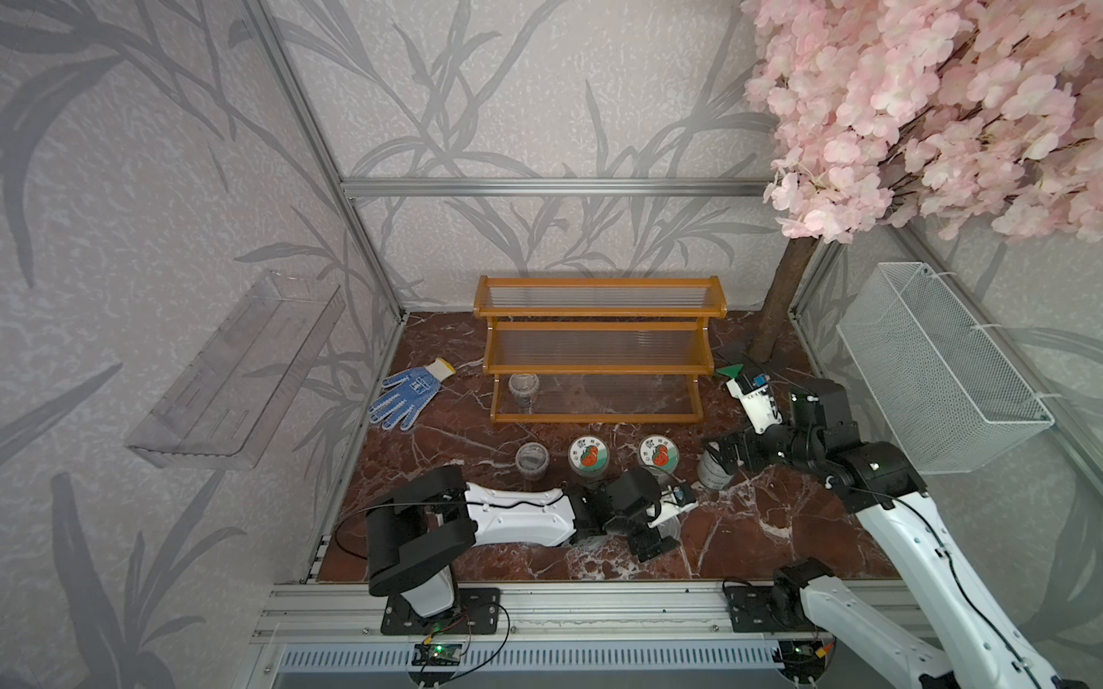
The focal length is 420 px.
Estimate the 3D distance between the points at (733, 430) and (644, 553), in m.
0.26
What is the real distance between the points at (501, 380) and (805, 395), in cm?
66.9
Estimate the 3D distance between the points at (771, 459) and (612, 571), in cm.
38.2
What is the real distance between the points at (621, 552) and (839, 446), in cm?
46.8
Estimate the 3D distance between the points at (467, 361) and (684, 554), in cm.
68.9
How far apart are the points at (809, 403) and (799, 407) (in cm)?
1.8
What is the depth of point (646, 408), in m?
1.02
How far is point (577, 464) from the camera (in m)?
0.84
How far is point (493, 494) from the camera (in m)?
0.51
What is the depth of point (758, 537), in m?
0.83
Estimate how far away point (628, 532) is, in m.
0.68
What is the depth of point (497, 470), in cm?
92.5
